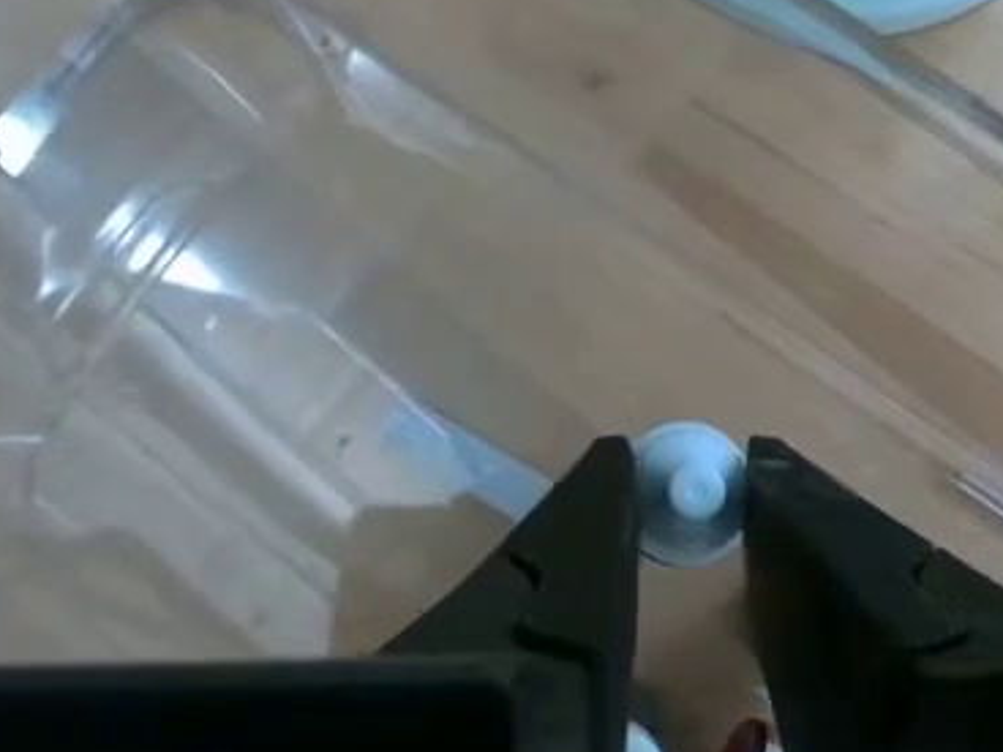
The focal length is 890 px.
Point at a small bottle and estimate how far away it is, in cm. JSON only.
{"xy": [685, 491], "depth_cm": 10.5}
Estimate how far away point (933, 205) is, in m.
0.168
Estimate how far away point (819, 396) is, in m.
0.163
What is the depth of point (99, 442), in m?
0.164
